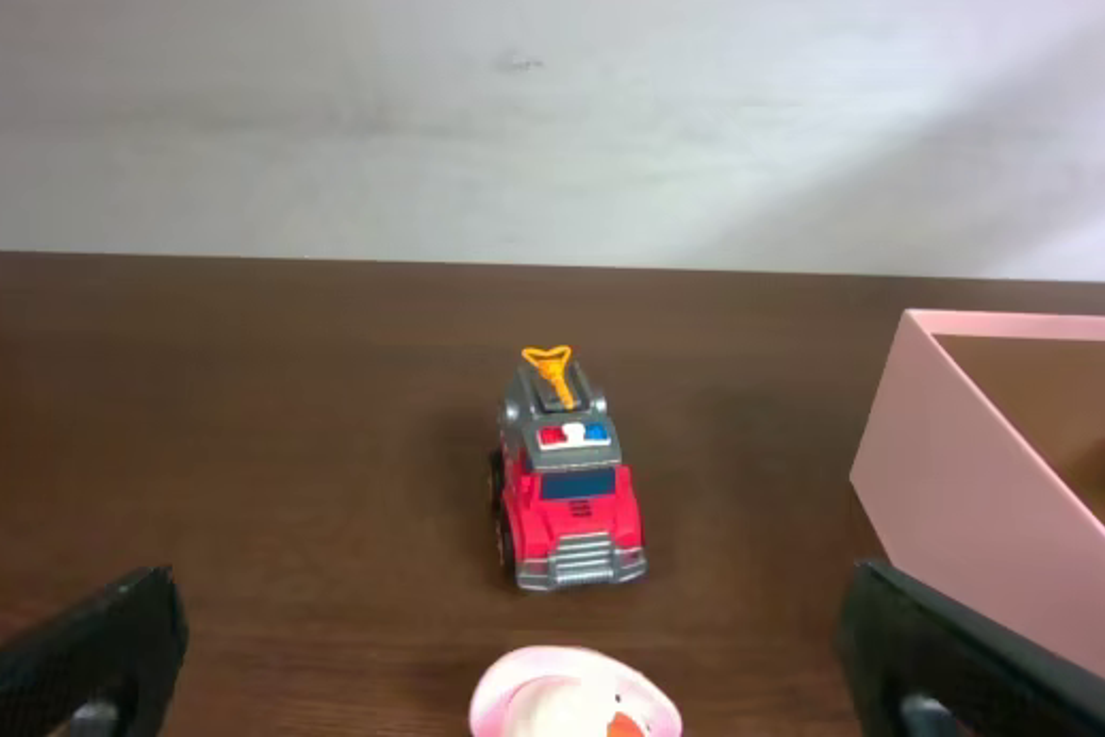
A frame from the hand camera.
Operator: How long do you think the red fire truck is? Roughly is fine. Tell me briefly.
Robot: The actual length of the red fire truck is close to 11 cm.
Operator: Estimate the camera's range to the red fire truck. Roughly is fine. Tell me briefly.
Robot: In camera coordinates, the red fire truck has a depth of 30 cm.
